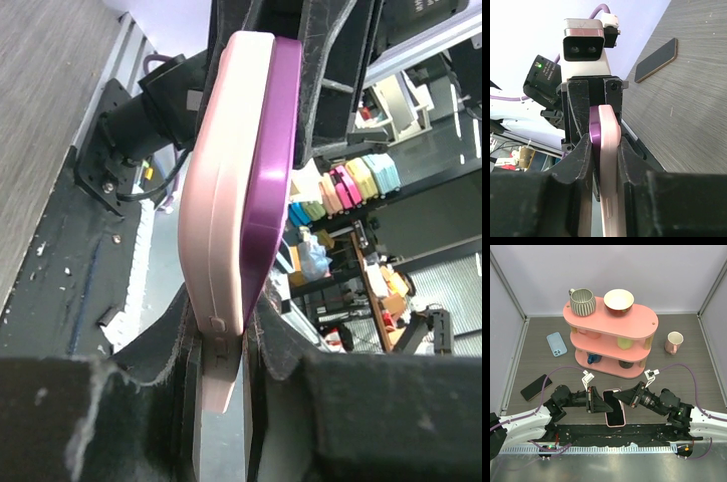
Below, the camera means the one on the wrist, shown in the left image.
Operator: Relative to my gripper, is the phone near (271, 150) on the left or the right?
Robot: Right
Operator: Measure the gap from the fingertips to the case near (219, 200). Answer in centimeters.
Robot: Approx. 8.2 centimeters
